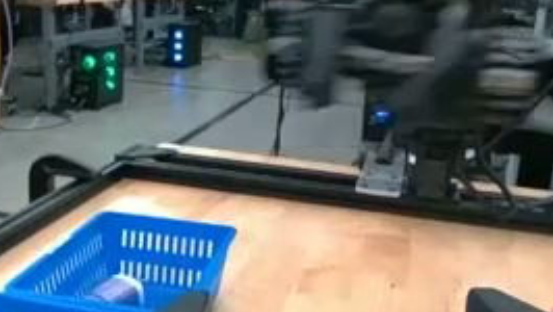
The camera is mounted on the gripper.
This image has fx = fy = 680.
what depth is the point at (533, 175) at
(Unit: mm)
1080
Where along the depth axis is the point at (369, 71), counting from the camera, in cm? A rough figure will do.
43
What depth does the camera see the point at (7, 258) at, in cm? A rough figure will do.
60
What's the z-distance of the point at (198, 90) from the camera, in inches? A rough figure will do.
184
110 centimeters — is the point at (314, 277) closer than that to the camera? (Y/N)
Y.
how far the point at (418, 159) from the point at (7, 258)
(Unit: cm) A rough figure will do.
45
